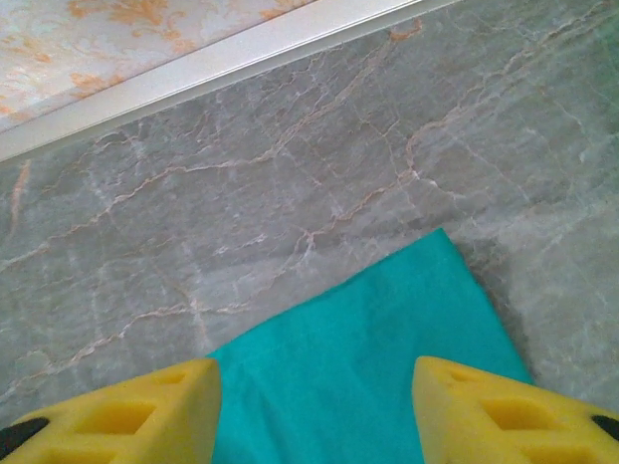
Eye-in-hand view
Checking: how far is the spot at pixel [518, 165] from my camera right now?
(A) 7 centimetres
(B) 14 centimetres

(B) 14 centimetres

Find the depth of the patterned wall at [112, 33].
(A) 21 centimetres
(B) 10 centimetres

(A) 21 centimetres

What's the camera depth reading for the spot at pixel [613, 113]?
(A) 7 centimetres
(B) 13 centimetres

(B) 13 centimetres

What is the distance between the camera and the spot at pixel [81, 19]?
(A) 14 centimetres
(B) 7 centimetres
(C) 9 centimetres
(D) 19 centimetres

(D) 19 centimetres

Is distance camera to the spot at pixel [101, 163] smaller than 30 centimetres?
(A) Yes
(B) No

(A) Yes

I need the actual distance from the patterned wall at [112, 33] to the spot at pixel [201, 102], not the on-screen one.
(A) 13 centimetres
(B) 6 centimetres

(B) 6 centimetres

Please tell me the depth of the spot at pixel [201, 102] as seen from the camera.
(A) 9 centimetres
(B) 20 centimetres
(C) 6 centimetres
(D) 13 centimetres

(B) 20 centimetres

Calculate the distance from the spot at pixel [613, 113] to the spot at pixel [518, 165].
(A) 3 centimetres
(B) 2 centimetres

(A) 3 centimetres

